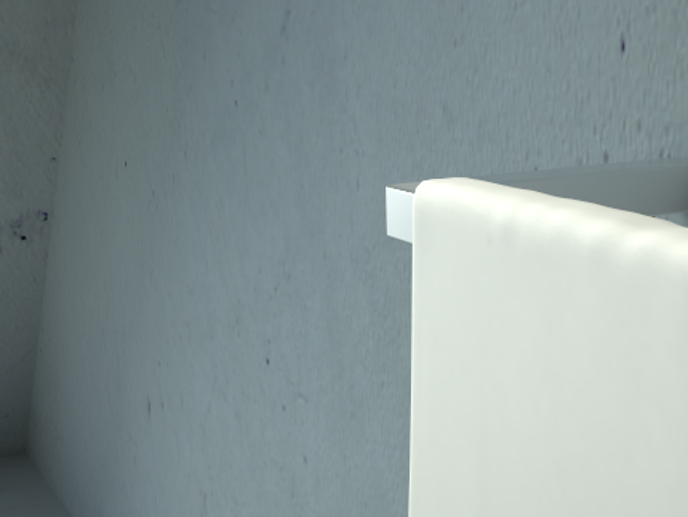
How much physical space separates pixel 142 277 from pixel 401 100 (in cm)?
88

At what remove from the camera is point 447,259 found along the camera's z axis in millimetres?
670

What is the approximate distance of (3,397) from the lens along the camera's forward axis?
2.77 m

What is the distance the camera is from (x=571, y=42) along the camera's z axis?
90 centimetres

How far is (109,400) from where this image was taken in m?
2.19

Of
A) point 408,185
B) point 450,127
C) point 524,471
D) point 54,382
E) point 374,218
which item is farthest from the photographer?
point 54,382

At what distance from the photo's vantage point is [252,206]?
149 centimetres

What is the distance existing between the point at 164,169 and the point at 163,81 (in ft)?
0.39

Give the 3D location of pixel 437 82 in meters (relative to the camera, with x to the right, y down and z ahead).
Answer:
(0.08, -0.14, 1.08)

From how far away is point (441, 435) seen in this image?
0.70 meters

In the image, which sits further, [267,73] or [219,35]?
[219,35]

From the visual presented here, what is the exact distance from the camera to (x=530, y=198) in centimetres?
62

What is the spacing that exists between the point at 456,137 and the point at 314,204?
0.30m

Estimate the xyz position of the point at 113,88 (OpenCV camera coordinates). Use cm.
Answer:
(-34, -25, 196)

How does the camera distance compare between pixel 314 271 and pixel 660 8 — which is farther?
pixel 314 271

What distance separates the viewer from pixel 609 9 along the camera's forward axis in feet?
2.81

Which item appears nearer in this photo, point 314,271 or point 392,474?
point 392,474

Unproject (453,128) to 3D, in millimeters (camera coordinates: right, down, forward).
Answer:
(88, -104, 1060)

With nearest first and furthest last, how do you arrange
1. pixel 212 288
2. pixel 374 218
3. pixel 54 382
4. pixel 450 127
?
pixel 450 127 → pixel 374 218 → pixel 212 288 → pixel 54 382

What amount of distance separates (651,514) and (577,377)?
69 millimetres

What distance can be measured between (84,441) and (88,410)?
0.29ft

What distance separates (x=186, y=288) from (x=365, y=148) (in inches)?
23.5

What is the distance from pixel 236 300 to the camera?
1576mm
